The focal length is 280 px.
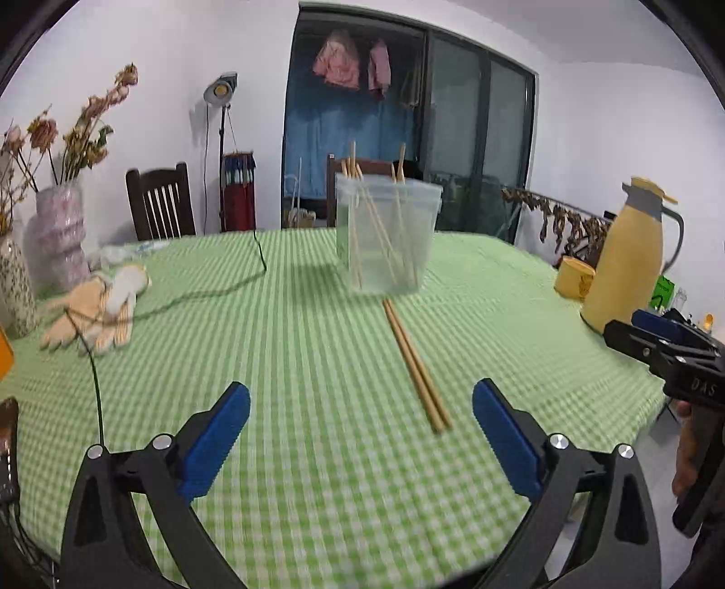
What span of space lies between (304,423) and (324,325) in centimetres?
15.2

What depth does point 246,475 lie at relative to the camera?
0.548 feet

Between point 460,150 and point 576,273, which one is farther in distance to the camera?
point 460,150

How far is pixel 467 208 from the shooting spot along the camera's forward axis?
7.790 ft

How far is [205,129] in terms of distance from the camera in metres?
1.32

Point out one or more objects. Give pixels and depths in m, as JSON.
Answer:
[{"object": "green check worktop", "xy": [295, 363], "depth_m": 0.286}, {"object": "tub", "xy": [385, 236], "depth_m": 0.398}]

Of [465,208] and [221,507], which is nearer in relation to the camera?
[221,507]

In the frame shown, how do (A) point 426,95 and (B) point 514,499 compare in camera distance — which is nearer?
(B) point 514,499

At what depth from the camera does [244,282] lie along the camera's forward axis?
0.44m

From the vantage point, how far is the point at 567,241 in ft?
5.16

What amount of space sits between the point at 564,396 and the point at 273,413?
12.66 inches

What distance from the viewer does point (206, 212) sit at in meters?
1.60

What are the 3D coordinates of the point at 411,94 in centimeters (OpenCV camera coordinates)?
(53.6, -213.7, 218.5)

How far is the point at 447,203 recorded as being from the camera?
2345 mm

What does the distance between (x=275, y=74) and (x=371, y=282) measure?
6.291 feet

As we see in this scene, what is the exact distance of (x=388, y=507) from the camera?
157mm

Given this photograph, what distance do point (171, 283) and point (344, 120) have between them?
3.06 metres

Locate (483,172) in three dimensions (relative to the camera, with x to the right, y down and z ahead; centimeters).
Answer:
(117.4, -124.4, 221.5)
